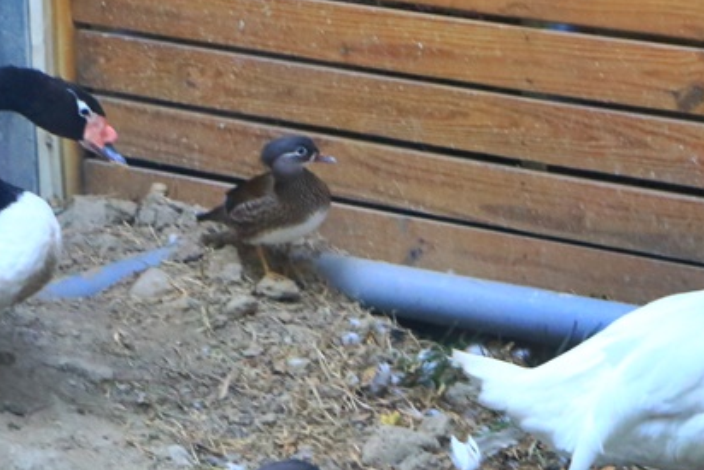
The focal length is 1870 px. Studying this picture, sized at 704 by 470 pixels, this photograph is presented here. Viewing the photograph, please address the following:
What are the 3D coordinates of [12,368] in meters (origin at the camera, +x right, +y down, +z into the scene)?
(-1.05, 0.41, 5.79)

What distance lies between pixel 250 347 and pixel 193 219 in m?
0.78

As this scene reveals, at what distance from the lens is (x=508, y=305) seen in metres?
6.19

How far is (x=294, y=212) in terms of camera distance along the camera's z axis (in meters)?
6.33

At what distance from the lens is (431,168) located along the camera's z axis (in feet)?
21.1

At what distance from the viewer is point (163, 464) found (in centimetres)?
542

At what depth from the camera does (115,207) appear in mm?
6967

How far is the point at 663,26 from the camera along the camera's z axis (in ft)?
19.3

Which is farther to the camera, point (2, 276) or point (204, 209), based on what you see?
point (204, 209)

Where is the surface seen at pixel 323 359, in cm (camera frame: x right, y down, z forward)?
(-9, 41, 620)

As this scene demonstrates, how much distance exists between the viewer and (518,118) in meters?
6.22

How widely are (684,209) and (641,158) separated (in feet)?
0.71

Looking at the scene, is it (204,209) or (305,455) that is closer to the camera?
(305,455)

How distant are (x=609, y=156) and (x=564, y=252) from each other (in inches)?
14.7

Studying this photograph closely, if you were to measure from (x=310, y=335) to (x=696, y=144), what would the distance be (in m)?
1.44

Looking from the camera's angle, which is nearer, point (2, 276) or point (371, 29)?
point (2, 276)

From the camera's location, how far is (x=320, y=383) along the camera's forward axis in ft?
19.9

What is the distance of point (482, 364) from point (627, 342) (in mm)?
410

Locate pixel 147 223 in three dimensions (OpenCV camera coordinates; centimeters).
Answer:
(-75, -4, 686)

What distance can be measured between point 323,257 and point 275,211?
383 millimetres

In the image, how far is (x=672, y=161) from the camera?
597 cm
